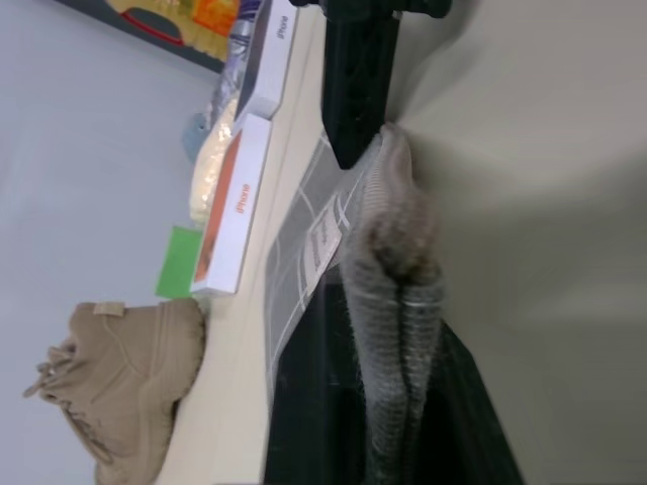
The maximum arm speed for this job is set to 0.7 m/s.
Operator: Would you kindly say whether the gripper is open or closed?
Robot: The gripper appears to be closed on a piece of grey knitted fabric.
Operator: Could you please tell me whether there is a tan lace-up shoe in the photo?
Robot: Yes, there is.
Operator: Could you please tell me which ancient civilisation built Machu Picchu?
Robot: The Inca civilisation.
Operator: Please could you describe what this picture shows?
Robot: A sideways view from a gripper camera shows grey knitted fabric by dark gripper fingers, with a tan lace-up shoe, white iPhone boxes, a green item and other objects on a pale surface.
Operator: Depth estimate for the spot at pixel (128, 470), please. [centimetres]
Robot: 43.6 centimeters
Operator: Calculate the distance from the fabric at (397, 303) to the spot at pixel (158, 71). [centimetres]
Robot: 93.7 centimeters
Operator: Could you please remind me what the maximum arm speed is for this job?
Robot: The maximum arm speed is 0.7 m/s.
